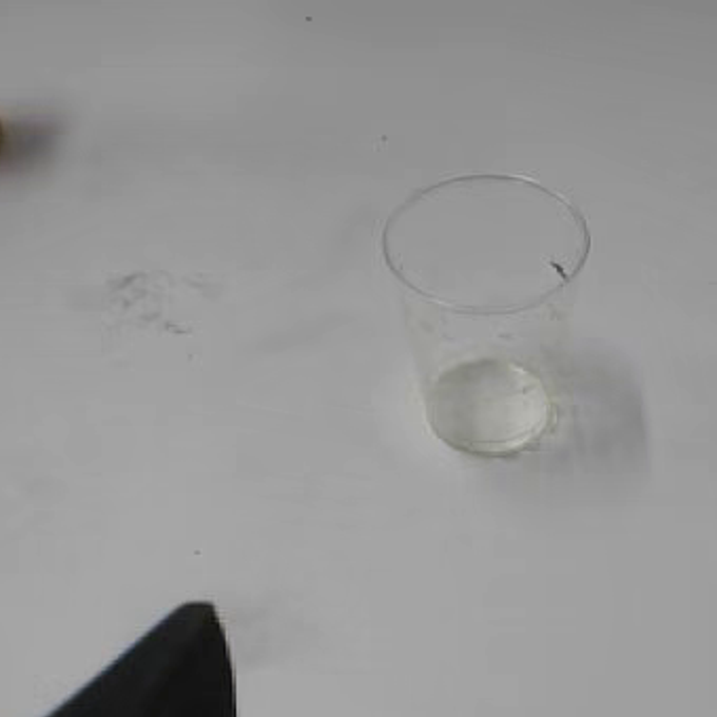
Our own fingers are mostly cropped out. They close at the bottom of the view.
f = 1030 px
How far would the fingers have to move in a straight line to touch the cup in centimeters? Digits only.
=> 30.7
